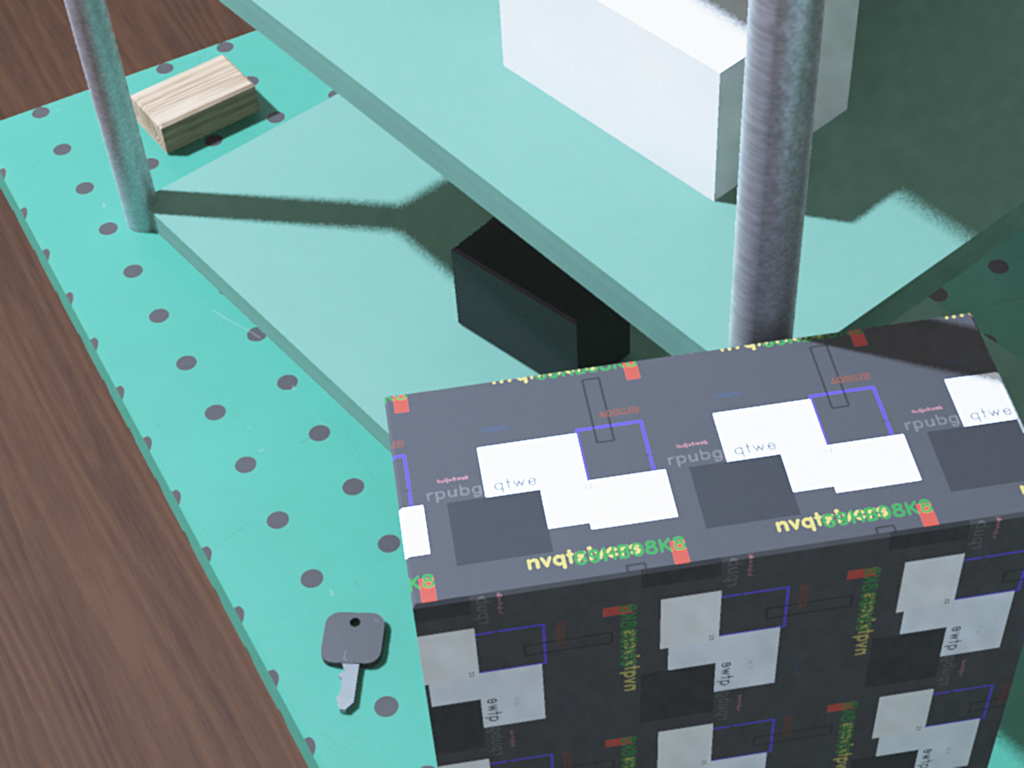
| the key at (x=352, y=649) depth (from camera) (millimeters) | 638 |
| the block at (x=195, y=103) depth (from camera) (millimeters) | 829 |
| pixel (x=595, y=484) camera depth (millimeters) | 403 |
| pixel (x=751, y=559) distance from lens (millimeters) | 388 |
| sensor-to-pixel (x=542, y=765) distance (millimeters) | 439 |
| pixel (x=546, y=281) z distance from camera (millimeters) | 684 |
| camera range to pixel (x=86, y=621) (millimeters) | 1759 |
